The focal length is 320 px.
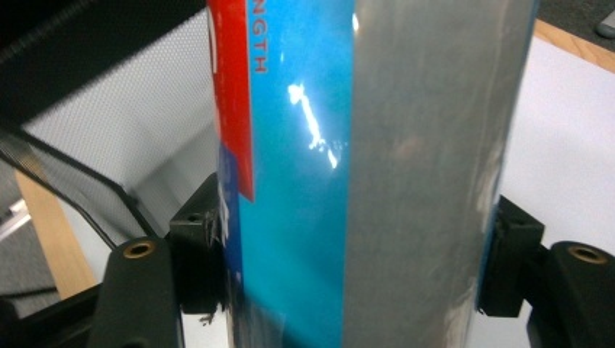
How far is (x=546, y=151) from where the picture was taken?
0.919ft

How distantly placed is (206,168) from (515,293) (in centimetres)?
30.3

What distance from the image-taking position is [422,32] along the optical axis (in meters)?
0.048

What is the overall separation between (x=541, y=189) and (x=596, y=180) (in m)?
0.044

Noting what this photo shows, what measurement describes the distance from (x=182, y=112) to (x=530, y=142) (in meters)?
0.344

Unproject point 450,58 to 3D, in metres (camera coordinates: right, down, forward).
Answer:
(0.023, -0.018, 0.050)

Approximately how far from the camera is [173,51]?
0.280m

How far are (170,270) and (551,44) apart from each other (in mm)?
420

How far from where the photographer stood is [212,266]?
7.3 centimetres

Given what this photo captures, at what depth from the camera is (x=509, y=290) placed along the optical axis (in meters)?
0.075

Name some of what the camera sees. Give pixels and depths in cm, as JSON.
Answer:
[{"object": "roll", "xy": [363, 180], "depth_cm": 5.3}]

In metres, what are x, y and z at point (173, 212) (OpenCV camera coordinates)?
(-0.134, 0.039, 0.316)

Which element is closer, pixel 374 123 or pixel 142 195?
pixel 374 123

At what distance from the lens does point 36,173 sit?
213mm

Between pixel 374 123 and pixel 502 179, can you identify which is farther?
pixel 502 179

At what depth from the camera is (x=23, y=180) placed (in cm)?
39.0

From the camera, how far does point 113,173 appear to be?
12.29 inches

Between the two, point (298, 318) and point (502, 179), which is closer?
point (298, 318)
